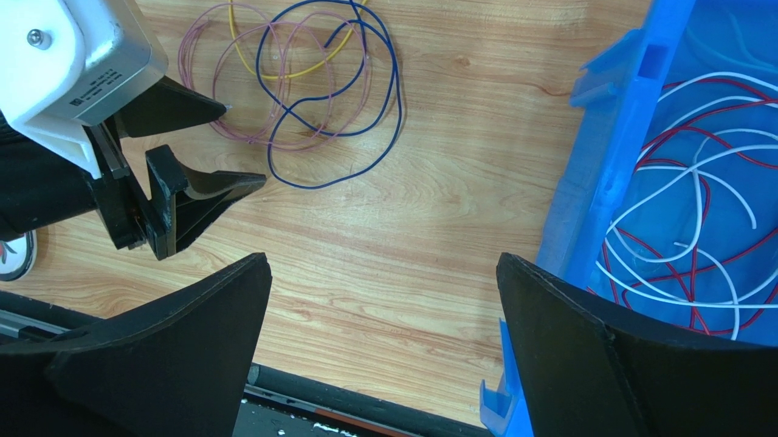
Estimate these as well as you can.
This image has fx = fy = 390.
Operator: Which way is the blue bin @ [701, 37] from the gripper, left or right? Answer in a sentence.
Robot: To line up with the blue bin, the gripper must shift right.
Operator: Project the fingertip-to-blue bin vector onto the approach axis: how long is it (mm)? Answer in a sentence.
Robot: Looking down the gripper's axis, the fingertips are behind the blue bin by 133 mm.
